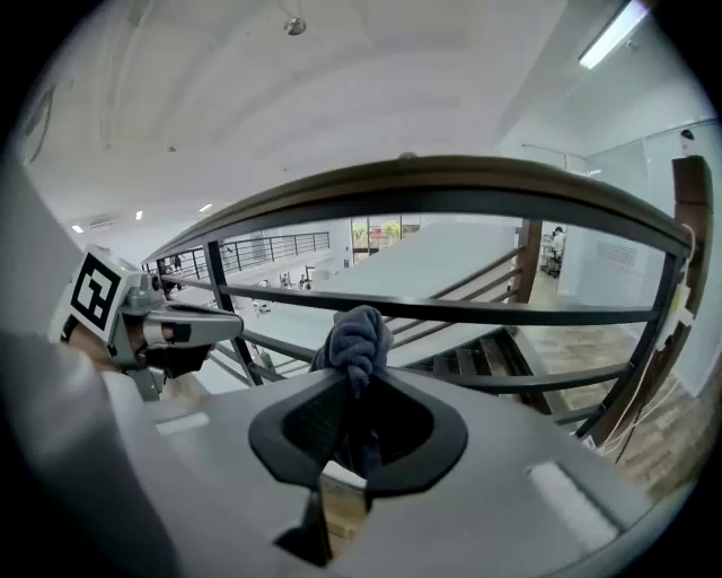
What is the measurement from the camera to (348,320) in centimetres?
10.9

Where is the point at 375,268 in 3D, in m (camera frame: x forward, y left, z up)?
(1.876, -0.126, 0.186)

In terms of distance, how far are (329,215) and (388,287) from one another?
1636mm

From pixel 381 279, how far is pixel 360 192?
1644mm

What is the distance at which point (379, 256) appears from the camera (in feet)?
5.944

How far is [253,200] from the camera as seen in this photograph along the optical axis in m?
0.313

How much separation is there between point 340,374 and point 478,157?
321mm

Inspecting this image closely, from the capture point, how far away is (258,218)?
13.38 inches

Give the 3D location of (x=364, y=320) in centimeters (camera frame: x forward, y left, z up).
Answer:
(10.8, -0.1, -2.2)

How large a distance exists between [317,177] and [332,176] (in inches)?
1.13

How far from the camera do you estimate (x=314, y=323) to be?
2.550m

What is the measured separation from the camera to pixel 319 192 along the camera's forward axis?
0.268 meters

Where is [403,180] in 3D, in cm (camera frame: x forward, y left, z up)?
(23.4, -6.0, 16.0)

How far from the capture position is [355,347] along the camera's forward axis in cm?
10.2

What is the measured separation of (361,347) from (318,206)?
274mm

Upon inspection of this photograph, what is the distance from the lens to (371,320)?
4.31 inches

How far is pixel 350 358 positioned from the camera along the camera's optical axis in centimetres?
10.1
